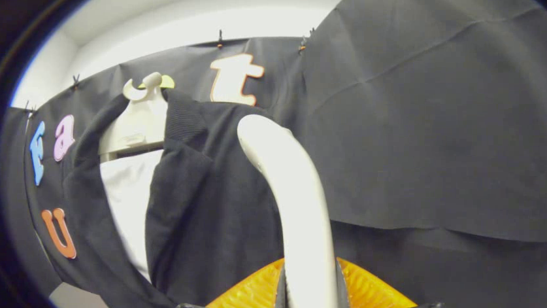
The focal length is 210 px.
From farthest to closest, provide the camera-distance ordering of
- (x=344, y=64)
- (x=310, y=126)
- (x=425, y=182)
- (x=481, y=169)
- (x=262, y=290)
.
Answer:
(x=310, y=126) > (x=344, y=64) > (x=425, y=182) > (x=481, y=169) > (x=262, y=290)

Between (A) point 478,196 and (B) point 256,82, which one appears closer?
(A) point 478,196

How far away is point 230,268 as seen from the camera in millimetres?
208

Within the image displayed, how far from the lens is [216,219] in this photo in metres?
0.220

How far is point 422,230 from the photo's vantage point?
11.14 inches

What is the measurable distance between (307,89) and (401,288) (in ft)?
2.512

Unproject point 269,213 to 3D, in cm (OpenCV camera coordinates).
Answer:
(-0.6, 7.8, 23.5)

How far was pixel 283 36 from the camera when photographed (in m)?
0.812

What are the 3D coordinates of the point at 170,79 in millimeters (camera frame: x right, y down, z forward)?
(-428, -346, 718)

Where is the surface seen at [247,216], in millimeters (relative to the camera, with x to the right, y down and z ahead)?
(-31, 80, 229)

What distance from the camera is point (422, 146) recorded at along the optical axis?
28.9cm

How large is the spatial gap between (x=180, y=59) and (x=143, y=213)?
2.585ft

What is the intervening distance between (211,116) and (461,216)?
396mm

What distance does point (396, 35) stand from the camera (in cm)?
31.3

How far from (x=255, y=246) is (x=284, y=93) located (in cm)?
67.8

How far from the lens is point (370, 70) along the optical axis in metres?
0.405

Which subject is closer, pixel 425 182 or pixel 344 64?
pixel 425 182

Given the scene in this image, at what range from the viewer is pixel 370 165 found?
415 millimetres

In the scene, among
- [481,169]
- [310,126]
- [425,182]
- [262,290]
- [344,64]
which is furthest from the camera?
[310,126]

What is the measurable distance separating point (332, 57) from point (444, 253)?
63.4 cm

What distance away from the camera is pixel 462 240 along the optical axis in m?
0.200

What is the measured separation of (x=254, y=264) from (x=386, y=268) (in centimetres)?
36.2

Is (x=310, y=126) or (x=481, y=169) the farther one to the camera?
(x=310, y=126)
